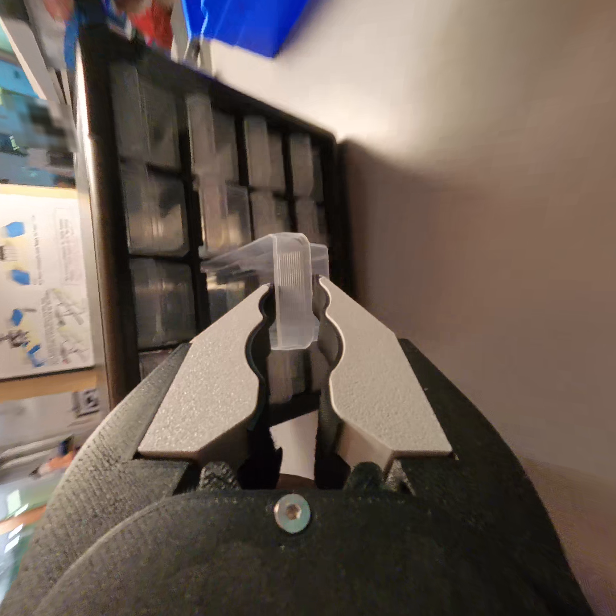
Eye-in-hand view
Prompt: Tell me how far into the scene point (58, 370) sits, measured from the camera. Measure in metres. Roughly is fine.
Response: roughly 0.45 m

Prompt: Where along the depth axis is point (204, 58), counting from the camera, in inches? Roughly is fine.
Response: roughly 21 in

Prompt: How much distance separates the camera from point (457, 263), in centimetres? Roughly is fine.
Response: roughly 23 cm

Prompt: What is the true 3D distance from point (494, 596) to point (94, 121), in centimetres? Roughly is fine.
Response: roughly 24 cm

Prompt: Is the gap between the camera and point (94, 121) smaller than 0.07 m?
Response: no

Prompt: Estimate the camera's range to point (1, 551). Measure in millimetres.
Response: roughly 4541 mm

